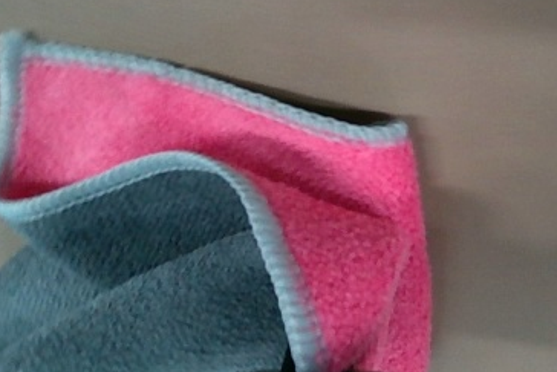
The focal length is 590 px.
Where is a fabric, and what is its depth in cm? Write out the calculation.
Position in the image: (213, 225)
Edges: (27, 245), (429, 327)
Size in the image = sqrt((429 - 27)^2 + (327 - 245)^2) = 410 px
Real size ≈ 12.9 cm
Depth = focal length * real size / size in the image = 590 * 12.9 / 410 = 18.6 cm
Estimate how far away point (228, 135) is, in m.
0.163
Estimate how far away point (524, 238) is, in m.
0.166
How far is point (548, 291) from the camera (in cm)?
17.3
